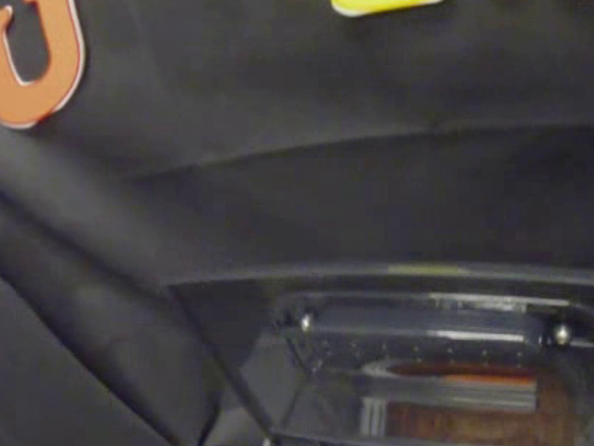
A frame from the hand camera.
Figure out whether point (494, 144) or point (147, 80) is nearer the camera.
point (494, 144)
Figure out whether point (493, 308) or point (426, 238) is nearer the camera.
point (493, 308)
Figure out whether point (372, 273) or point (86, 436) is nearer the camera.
point (372, 273)
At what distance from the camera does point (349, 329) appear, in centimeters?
~25 cm
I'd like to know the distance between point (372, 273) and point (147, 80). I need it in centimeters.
~48 cm
